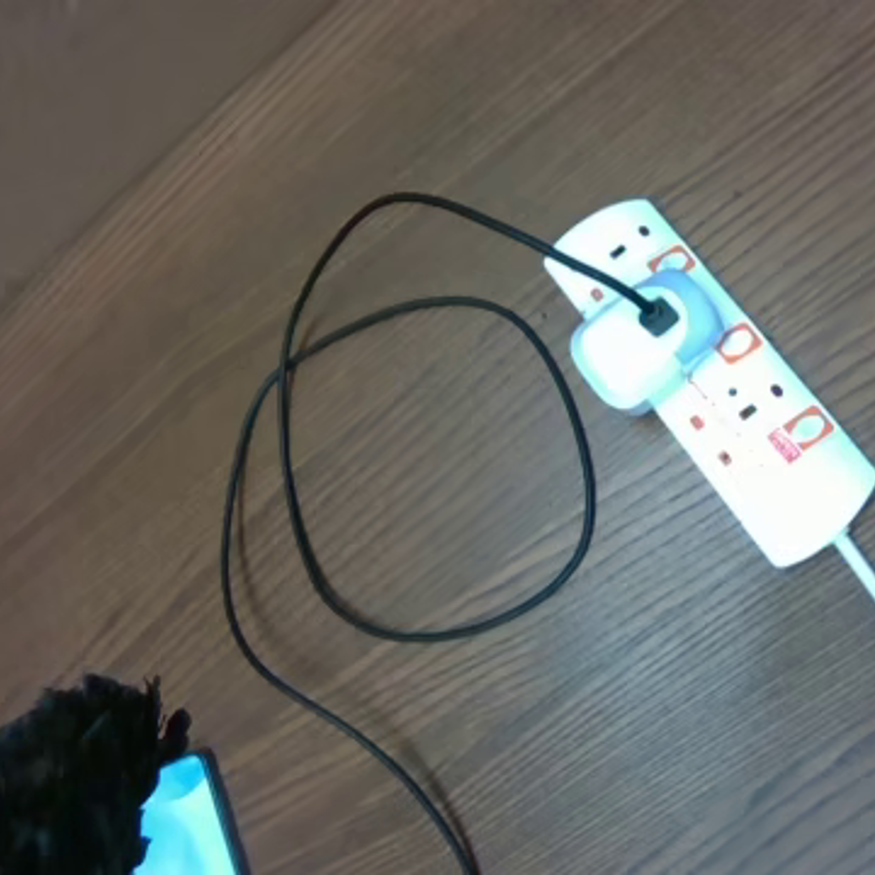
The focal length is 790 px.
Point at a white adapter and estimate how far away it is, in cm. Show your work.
Location: (788, 472)
Opposite edges: (714, 486), (816, 399)
Size in pixels = sqrt((816 - 714)**2 + (486 - 399)**2) = 134 px
Real size ~ 6.4 cm
Distance = focal length * real size / size in pixels = 790 * 6.4 / 134 = 37.7 cm
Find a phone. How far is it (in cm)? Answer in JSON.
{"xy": [190, 825], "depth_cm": 46.9}
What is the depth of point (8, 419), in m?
0.567
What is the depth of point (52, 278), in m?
0.572
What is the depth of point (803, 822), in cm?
37.7
